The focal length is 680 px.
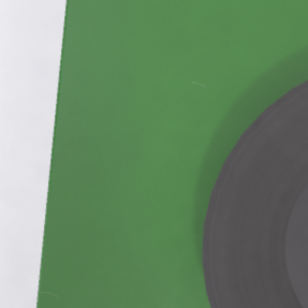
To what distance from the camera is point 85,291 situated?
0.37 metres

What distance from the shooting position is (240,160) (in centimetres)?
33.4

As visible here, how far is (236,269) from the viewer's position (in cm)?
33.9

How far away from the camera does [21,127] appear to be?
1.18 metres

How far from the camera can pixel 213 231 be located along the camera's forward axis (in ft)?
1.10

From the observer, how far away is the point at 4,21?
46.51 inches
